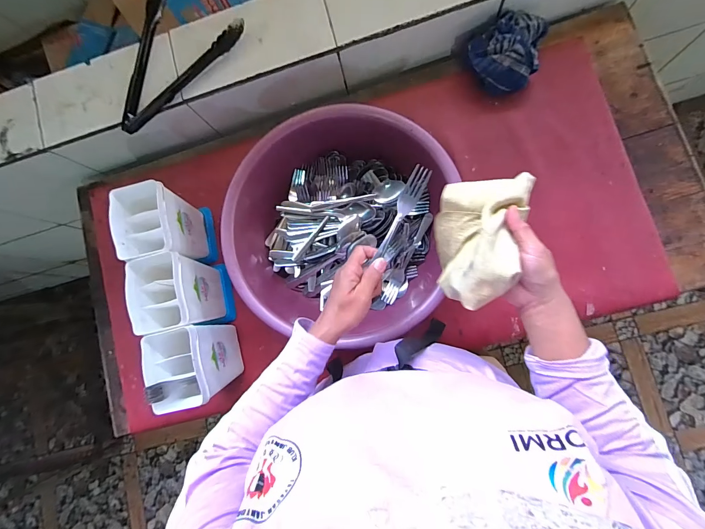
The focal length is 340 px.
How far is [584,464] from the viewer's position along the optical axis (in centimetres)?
23.6

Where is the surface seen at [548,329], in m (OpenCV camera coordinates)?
(0.211, 0.071, 0.367)

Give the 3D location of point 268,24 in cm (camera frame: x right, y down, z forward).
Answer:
(-15.5, -44.0, 62.1)

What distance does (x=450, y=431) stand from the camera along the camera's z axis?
27.7 cm

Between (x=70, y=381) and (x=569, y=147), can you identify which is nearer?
(x=569, y=147)

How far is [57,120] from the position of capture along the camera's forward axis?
66.5 centimetres

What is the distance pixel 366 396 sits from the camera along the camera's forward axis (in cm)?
32.9

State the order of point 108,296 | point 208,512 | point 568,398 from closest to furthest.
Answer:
point 208,512, point 568,398, point 108,296

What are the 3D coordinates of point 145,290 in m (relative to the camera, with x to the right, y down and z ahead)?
(-0.343, 0.044, 0.563)

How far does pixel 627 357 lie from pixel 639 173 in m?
0.913

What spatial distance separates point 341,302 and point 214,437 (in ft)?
0.677

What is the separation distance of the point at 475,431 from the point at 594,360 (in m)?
0.177

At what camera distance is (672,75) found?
41.39 inches

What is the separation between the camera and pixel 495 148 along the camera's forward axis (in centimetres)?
64.3

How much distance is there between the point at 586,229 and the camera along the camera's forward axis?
24.21 inches

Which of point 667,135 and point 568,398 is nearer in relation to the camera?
point 568,398

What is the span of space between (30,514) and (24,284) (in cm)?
97.0

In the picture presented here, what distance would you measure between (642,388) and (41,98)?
1.908 meters

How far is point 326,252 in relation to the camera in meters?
0.620

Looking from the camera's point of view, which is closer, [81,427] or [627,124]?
[627,124]

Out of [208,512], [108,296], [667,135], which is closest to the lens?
[208,512]

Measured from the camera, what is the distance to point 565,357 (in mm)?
355

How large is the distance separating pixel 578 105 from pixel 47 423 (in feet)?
6.969
